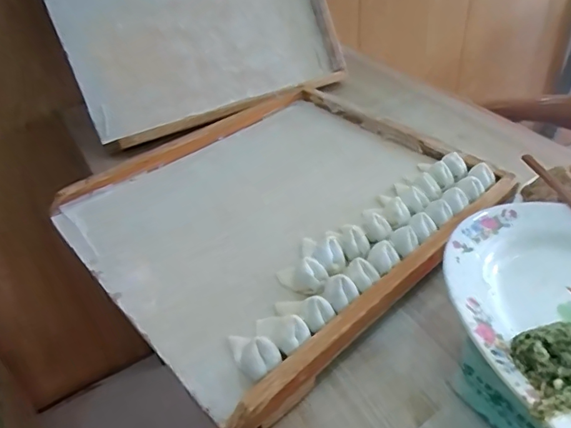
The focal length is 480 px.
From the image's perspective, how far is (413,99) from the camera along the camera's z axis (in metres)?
0.823

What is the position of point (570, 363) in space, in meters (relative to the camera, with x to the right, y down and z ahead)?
(0.186, 0.097, 0.310)

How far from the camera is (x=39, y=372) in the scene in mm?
1214

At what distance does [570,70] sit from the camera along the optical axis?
176.4 cm

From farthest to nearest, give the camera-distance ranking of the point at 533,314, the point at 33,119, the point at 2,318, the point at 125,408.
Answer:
the point at 125,408
the point at 2,318
the point at 33,119
the point at 533,314

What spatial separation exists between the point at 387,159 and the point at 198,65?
15.59 inches

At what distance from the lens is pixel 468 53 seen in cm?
144.2

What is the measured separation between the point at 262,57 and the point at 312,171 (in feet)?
1.075

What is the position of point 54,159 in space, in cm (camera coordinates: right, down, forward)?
(-45.4, -11.0, 96.6)

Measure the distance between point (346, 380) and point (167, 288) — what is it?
215mm

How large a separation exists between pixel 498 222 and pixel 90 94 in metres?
0.648

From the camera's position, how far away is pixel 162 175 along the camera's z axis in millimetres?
695

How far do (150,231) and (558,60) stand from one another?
5.660 feet

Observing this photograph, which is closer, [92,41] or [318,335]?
[318,335]

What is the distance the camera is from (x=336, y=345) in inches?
16.95

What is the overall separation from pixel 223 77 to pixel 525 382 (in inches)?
28.36

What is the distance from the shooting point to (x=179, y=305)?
0.513m

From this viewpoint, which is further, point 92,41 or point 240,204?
point 92,41

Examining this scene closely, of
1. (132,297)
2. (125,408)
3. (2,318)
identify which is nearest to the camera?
(132,297)

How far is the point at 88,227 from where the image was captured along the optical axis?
61.6 cm

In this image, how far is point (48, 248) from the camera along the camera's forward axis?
106.7 centimetres

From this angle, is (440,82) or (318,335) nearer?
(318,335)

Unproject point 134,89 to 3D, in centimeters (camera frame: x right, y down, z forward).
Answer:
(-25.5, -21.2, 81.5)
